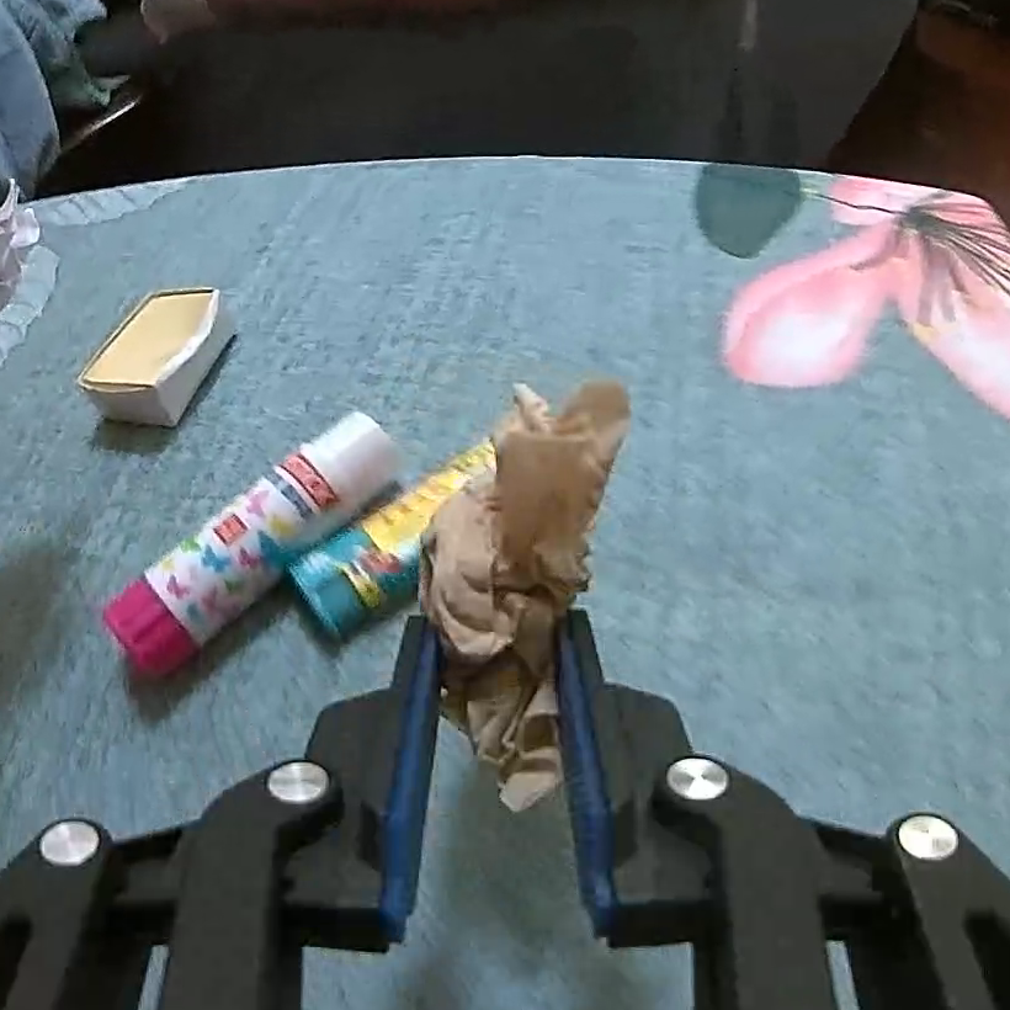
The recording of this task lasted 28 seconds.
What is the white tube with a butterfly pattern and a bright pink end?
A glue stick
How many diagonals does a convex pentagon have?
Five diagonals
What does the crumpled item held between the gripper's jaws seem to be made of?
It seems to be made of brown paper.
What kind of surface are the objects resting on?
They are on a blue-green tabletop decorated with pink flowers.
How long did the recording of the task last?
It lasted 28 seconds.
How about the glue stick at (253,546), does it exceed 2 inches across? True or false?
false
